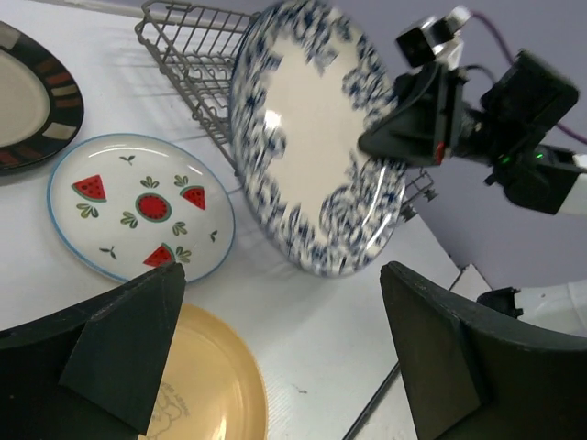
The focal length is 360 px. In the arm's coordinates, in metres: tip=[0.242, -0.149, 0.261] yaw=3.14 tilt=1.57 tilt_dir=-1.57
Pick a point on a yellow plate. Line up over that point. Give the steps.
Yellow plate: pixel (211, 399)
Where the gripper would land: (132, 396)
Gap right in the picture ~ 0.074 m
Gap up in the picture ~ 0.007 m
Picture right, in the arm's axes = (cos(yaw), sin(yaw)) = (cos(3.14), sin(3.14)) = (-1.000, 0.002)
Picture up, in the arm's axes = (-sin(yaw), cos(yaw)) = (-0.002, -1.000)
Move = gap right * picture right + gap up * picture up = 0.074 * (-1.000, 0.002) + 0.007 * (-0.002, -1.000) = (-0.074, -0.007) m
Goal = tip + move = (0.242, -0.149) + (-0.074, -0.007) = (0.168, -0.156) m
Length of the move = sqrt((-0.074)**2 + (-0.007)**2) = 0.074 m
Lined up before moving (within 0.02 m)? 0.074 >= 0.02, so no
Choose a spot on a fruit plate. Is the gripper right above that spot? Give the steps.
Fruit plate: pixel (135, 205)
Where the gripper would land: (132, 396)
Gap right in the picture ~ -0.052 m
Gap up in the picture ~ 0.195 m
Picture right, in the arm's axes = (cos(yaw), sin(yaw)) = (cos(3.14), sin(3.14)) = (-1.000, 0.002)
Picture up, in the arm's axes = (-sin(yaw), cos(yaw)) = (-0.002, -1.000)
Move = gap right * picture right + gap up * picture up = -0.052 * (-1.000, 0.002) + 0.195 * (-0.002, -1.000) = (0.052, -0.195) m
Goal = tip + move = (0.242, -0.149) + (0.052, -0.195) = (0.294, -0.344) m
Length of the move = sqrt(0.052**2 + (-0.195)**2) = 0.202 m
Lined up (within 0.02 m)? 0.202 >= 0.02, so no
